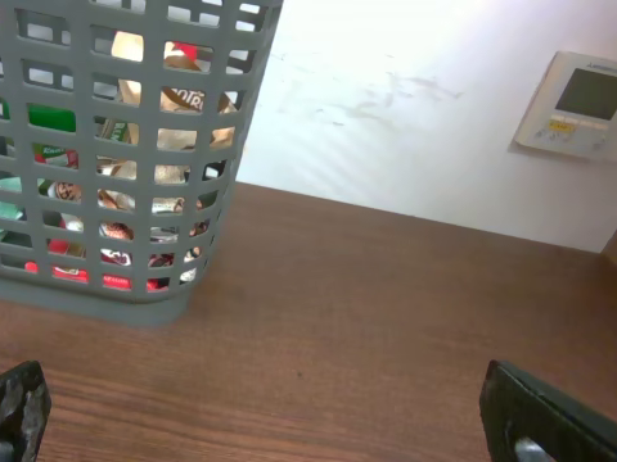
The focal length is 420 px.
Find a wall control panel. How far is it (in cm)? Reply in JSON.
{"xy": [593, 108], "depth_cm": 54.8}
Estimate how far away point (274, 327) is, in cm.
36.8
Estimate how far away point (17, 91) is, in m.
0.223
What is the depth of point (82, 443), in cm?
24.8
